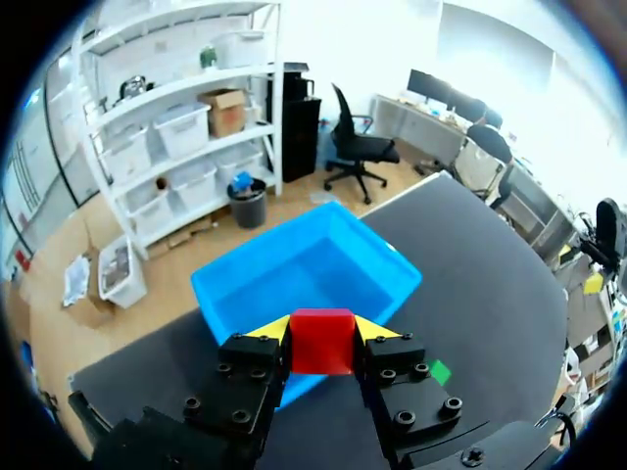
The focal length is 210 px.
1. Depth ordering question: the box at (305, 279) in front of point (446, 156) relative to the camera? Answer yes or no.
yes
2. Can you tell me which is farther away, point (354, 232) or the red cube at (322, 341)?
point (354, 232)
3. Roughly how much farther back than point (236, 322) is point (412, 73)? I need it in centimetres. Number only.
171.7
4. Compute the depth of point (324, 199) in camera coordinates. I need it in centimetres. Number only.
156.5
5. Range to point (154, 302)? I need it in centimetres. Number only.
87.8
